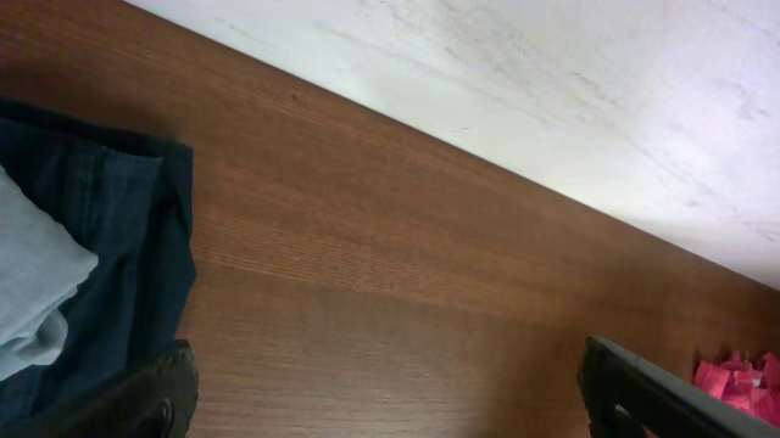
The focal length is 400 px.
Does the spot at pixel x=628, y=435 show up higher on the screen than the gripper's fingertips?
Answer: no
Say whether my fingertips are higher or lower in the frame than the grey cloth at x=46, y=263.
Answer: lower
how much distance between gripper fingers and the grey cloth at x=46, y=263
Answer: 6.1in
